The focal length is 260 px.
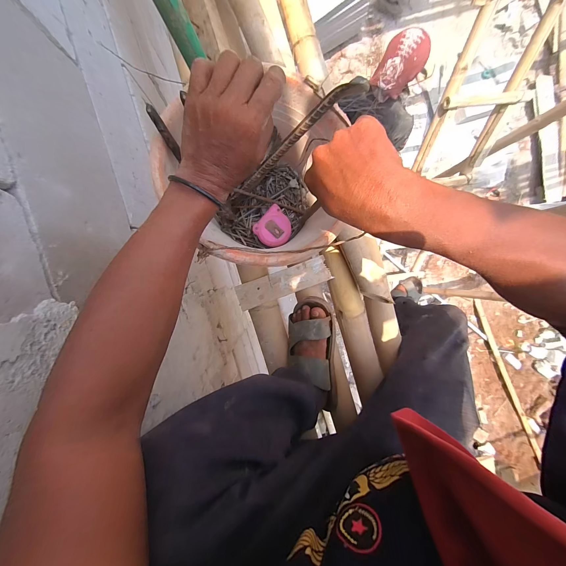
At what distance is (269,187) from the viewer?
20.07 inches

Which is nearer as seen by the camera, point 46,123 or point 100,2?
point 46,123

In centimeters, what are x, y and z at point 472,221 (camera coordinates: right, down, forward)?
(14.3, -4.6, 19.4)

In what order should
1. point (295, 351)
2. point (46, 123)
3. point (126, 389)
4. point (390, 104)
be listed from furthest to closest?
point (390, 104), point (295, 351), point (46, 123), point (126, 389)

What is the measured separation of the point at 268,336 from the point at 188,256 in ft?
1.117

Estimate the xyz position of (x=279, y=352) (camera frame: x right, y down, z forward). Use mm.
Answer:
(-7, 147, 541)

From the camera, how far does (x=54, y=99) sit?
0.350 metres

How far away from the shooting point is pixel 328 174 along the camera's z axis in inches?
8.96

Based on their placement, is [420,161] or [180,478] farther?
[420,161]

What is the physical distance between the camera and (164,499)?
18.5 centimetres

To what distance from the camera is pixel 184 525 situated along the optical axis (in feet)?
0.602

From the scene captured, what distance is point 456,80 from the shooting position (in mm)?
1237

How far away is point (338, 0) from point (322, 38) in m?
0.259

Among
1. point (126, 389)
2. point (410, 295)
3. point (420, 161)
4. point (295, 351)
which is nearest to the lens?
point (126, 389)

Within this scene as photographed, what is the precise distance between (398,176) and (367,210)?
33 millimetres

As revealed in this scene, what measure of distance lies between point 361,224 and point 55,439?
0.260 meters

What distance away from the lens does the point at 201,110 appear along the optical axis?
9.04 inches

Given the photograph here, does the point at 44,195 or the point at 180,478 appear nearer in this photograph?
the point at 180,478

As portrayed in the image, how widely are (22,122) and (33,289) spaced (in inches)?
7.74

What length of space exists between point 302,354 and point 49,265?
402 millimetres

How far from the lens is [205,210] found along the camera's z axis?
0.825 feet

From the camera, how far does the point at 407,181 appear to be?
196 mm

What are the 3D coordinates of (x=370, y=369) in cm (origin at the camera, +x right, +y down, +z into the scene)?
(18.3, 18.2, 54.0)
